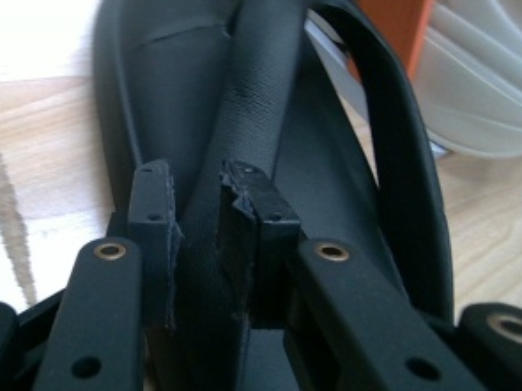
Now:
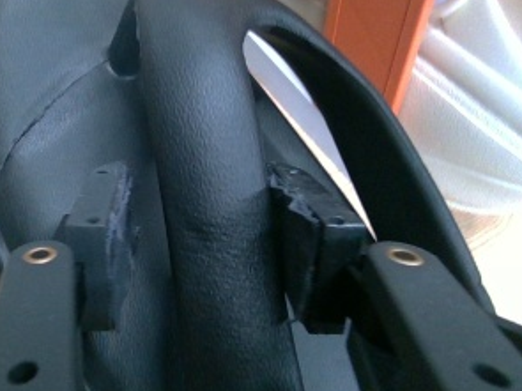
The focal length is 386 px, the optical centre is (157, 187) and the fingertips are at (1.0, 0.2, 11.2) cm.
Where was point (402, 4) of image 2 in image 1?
out of view
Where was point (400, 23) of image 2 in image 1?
out of view
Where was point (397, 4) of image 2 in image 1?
out of view
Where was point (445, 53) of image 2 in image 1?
[449, 24]
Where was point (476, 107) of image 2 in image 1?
[477, 63]
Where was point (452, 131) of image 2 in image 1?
[458, 84]
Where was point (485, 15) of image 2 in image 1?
out of view
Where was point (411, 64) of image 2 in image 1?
[422, 32]
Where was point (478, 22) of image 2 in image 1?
out of view
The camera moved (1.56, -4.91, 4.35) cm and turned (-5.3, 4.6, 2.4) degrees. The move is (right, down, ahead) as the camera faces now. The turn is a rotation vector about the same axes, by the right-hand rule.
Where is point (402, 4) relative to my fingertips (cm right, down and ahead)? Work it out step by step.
Same point in image 1: out of view, so can't triangulate
Depth ≈ 12.2 cm
Right of the camera = (x − centre x) × depth ÷ focal length = (402 − 157) × 12.2 ÷ 386 = 7.7 cm
Down from the camera = (y − centre y) × depth ÷ focal length = (4 − 187) × 12.2 ÷ 386 = -5.8 cm
From the fingertips = (right, down, depth) − fingertips = (7.7, -5.8, 12.2) − (1.0, 0.2, 11.2) = (6.7, -6.0, 1.0) cm
Between the fingers? no
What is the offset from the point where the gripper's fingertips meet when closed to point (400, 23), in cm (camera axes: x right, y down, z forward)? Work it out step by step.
Same point in image 1: out of view, so can't triangulate
Depth ≈ 12.5 cm
Right of the camera ≈ 8.0 cm
Down from the camera ≈ -5.4 cm
From the fingertips = (right, down, depth) − fingertips = (8.0, -5.4, 12.5) − (1.0, 0.2, 11.2) = (7.0, -5.6, 1.3) cm
Between the fingers? no
